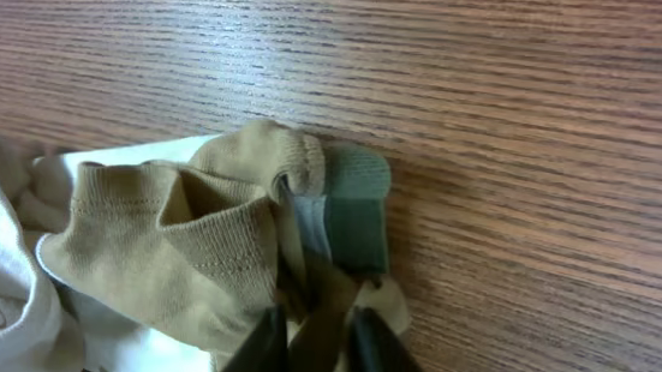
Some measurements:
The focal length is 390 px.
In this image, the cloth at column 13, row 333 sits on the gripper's left.
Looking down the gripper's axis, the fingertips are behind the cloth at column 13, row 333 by 2.0 centimeters.
